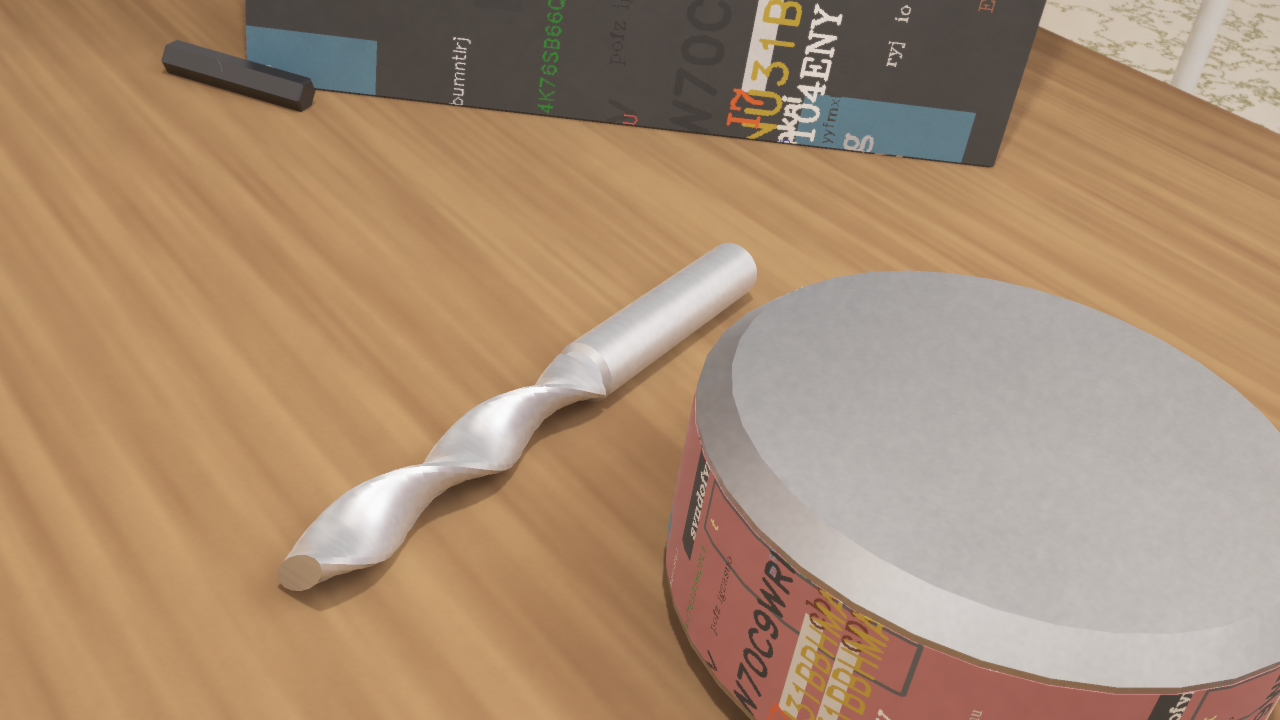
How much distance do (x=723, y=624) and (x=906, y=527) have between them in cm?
2.8

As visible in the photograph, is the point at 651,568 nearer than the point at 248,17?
Yes

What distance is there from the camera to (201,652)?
16.6 centimetres

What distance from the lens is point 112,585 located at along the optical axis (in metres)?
0.17

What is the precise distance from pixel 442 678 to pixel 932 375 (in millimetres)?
77

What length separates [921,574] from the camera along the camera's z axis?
145 millimetres

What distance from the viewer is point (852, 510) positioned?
152mm

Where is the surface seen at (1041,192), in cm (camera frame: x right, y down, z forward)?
(9.9, -4.1, 32.3)

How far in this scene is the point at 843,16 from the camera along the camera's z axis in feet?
1.01

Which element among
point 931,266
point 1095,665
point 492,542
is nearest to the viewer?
point 1095,665

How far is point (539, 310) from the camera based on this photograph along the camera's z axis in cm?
24.5

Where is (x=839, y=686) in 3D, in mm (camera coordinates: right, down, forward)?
(23, 38, 152)

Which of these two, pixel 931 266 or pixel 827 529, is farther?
pixel 931 266

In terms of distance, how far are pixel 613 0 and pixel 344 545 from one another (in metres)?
0.17

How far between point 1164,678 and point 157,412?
5.85 inches

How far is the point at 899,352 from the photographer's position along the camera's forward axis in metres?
0.18

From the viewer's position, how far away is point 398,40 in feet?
1.00
